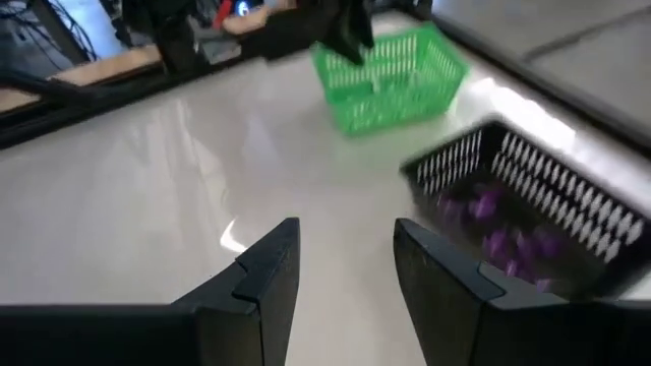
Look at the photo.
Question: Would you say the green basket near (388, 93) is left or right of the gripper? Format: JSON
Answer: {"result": "right"}

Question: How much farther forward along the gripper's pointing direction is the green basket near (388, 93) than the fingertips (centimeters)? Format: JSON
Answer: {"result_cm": 25.0}

